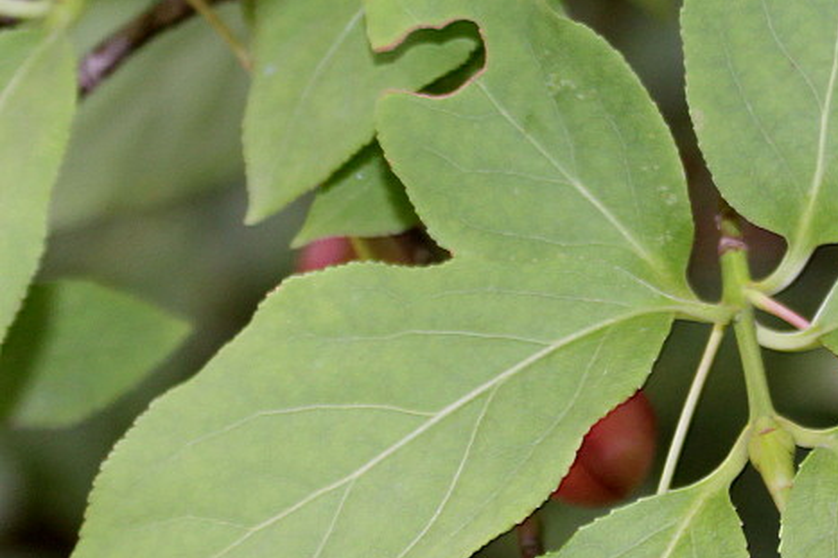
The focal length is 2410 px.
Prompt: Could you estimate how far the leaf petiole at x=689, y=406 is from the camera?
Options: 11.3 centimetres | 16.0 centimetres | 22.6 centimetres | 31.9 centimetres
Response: 22.6 centimetres

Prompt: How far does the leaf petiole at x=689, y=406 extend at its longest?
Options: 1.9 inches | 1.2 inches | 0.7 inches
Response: 0.7 inches

